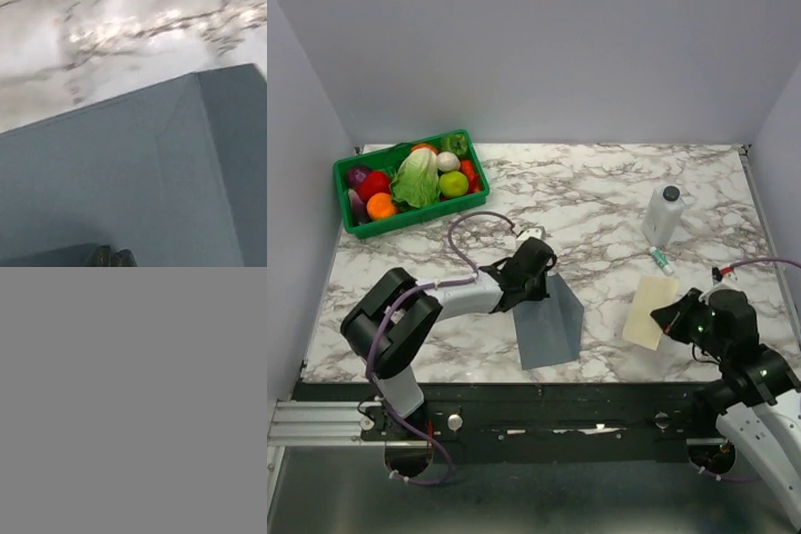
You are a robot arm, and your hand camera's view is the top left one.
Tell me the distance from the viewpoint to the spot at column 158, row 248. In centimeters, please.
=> The spot at column 158, row 248 sits about 15.5 cm away.
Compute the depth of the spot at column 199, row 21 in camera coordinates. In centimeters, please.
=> Maybe 15.3 cm.
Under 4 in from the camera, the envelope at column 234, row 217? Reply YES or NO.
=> NO
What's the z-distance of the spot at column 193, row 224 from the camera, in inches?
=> It's about 6.2 in away.
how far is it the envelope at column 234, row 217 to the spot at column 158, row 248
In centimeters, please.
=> Roughly 2.7 cm in a straight line.
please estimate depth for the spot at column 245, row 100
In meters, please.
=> That's 0.159 m.
